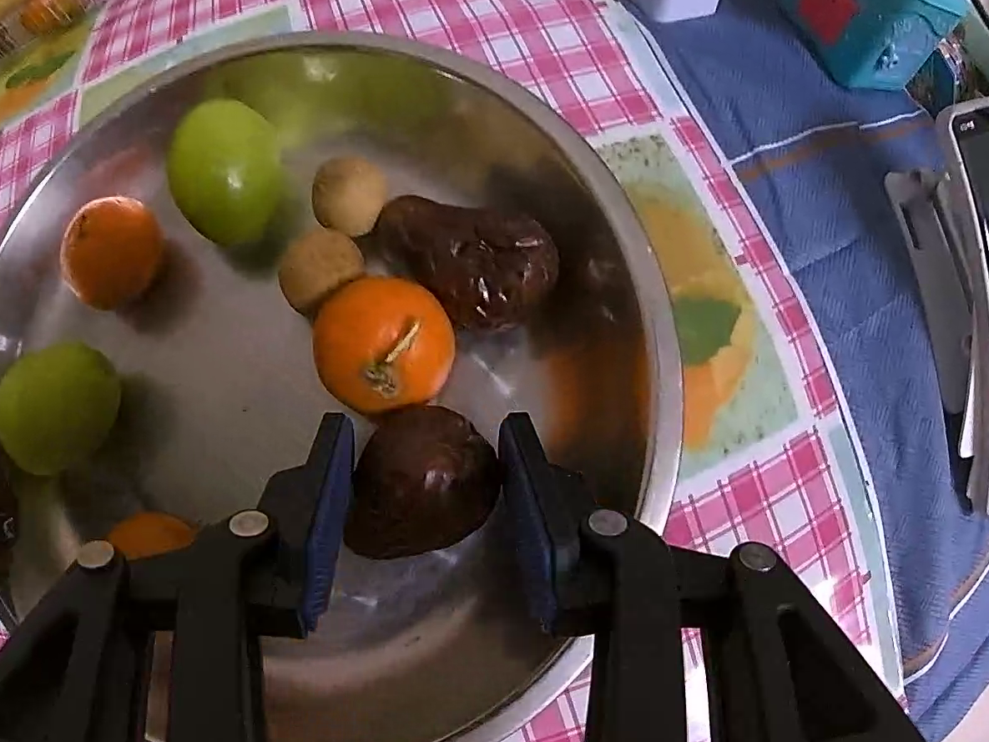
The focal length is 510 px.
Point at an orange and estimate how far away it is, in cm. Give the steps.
Location: (383, 339)
Edge pixels: (313, 358), (451, 327)
Apparent size = √((451 - 313)² + (358 - 327)²) = 141 px
True size ≈ 3.5 cm
Distance from the camera = focal length × true size / apparent size = 510 × 3.5 / 141 = 12.7 cm
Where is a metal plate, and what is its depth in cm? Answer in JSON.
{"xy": [425, 663], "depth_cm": 11.0}
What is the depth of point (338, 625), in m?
0.121
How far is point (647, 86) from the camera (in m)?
0.177
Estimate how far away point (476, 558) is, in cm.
12.5
